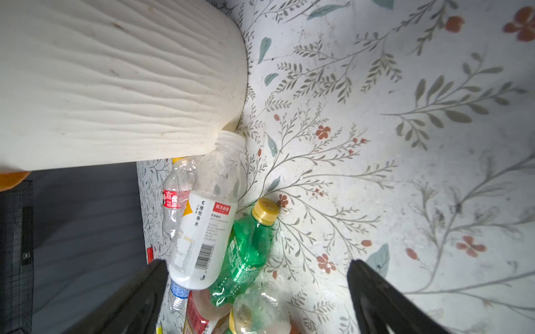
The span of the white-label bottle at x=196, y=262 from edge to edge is 2.4 in.
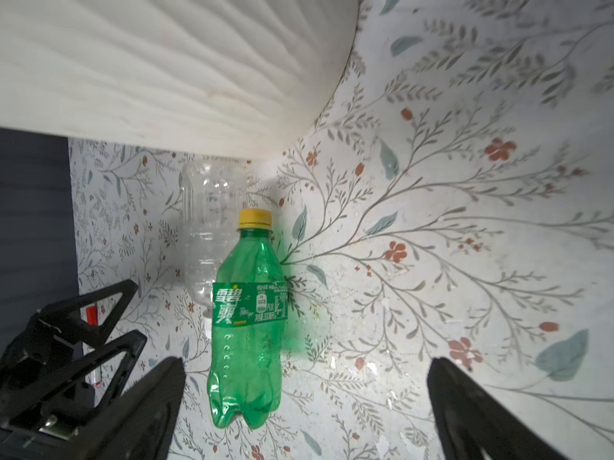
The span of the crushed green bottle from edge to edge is 2.3 in.
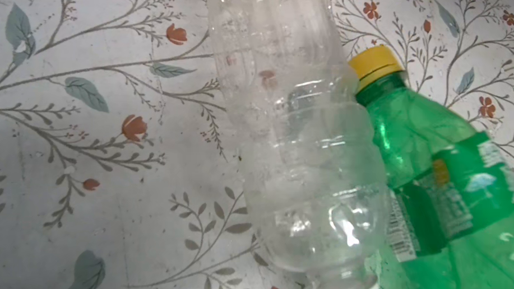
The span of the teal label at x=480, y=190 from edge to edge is 1.2 in.
